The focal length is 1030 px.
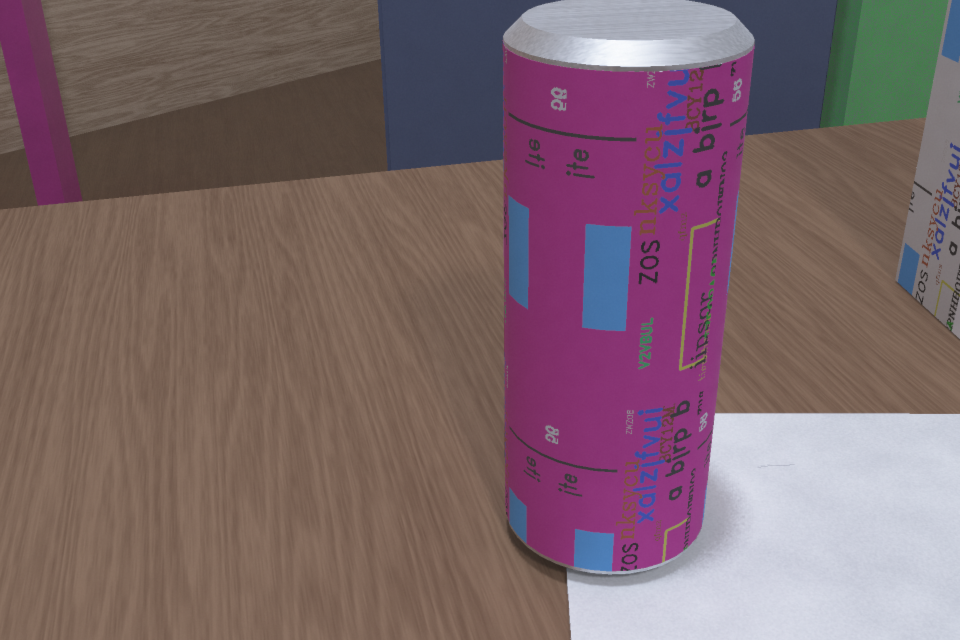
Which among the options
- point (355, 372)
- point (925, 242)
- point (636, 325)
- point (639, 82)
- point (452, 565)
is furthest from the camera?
point (925, 242)

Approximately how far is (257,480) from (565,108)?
155 millimetres

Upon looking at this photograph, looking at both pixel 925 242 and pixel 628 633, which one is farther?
pixel 925 242

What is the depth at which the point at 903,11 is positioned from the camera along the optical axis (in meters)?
1.70

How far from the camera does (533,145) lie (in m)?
0.21

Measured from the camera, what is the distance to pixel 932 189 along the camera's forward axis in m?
0.38

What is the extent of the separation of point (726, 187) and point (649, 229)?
20 mm

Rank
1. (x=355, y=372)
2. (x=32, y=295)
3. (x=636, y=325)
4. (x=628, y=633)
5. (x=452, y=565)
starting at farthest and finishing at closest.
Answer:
(x=32, y=295)
(x=355, y=372)
(x=452, y=565)
(x=628, y=633)
(x=636, y=325)

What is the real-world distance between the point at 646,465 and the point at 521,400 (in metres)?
0.03

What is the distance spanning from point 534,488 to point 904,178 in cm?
34.7

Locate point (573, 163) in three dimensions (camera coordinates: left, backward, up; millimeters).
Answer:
(-19, -210, 32)

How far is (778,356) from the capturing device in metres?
0.36

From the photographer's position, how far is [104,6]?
108.32 inches

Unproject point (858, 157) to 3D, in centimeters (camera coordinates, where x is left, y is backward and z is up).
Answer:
(-20.0, -54.5, 8.6)

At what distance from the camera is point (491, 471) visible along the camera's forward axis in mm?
304

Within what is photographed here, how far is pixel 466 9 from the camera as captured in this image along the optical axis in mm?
1518

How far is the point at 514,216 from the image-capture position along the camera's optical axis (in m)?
0.23

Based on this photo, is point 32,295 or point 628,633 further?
point 32,295

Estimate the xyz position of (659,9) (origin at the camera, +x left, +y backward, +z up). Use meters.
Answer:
(-0.039, -0.225, 0.068)

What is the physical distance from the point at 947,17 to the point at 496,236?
197 mm

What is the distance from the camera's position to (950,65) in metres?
0.36

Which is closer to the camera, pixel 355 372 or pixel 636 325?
pixel 636 325

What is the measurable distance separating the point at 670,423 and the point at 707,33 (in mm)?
87
